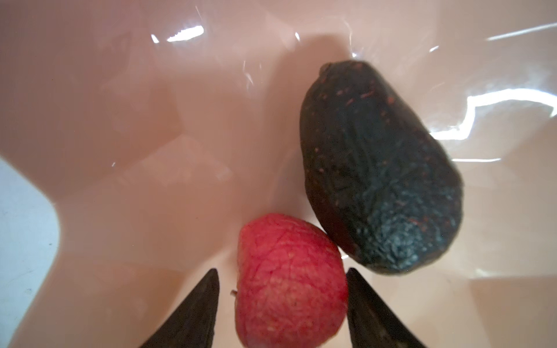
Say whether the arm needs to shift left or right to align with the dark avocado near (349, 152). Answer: right
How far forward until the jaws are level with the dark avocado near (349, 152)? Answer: approx. 0.8cm
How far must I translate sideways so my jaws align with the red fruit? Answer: right by 0.5cm
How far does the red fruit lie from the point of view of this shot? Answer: approx. 7.4cm
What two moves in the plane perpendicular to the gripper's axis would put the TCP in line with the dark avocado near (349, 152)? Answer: right by 2.7cm / up by 6.0cm
